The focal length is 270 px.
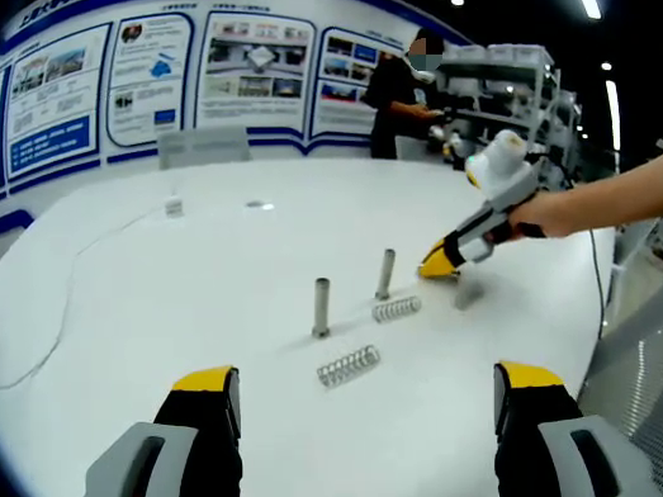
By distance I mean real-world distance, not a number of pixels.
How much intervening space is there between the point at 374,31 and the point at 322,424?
2914 millimetres

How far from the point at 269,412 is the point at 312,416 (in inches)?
1.22

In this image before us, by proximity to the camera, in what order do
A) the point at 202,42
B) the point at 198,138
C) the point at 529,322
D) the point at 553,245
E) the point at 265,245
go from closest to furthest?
1. the point at 529,322
2. the point at 265,245
3. the point at 553,245
4. the point at 198,138
5. the point at 202,42

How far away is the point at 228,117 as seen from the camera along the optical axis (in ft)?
6.081

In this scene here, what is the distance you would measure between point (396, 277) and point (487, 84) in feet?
12.429

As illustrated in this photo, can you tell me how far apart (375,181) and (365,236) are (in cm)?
43.6

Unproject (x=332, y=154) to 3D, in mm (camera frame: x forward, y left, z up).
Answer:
(2455, 0, 899)

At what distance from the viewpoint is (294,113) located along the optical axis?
2092 millimetres

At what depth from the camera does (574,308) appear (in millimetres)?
265

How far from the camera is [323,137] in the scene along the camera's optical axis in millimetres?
2336

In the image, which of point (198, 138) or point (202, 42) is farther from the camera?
point (202, 42)

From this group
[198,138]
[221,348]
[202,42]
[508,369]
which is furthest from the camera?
[202,42]

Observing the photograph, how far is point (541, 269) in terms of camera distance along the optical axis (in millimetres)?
370

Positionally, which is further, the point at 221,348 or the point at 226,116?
the point at 226,116

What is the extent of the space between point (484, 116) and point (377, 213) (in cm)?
215.6

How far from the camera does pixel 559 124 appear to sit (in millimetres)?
2161

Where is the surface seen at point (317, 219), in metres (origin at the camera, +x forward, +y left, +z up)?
(0.491, 0.026, 0.052)

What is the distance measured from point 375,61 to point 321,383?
2.791 meters

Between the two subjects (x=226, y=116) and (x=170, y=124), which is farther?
(x=226, y=116)

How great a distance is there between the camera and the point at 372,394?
0.181m

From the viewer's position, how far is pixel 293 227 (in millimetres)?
455

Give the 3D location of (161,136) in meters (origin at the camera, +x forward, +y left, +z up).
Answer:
(0.851, 0.694, 0.435)

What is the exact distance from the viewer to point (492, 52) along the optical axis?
168.3 cm
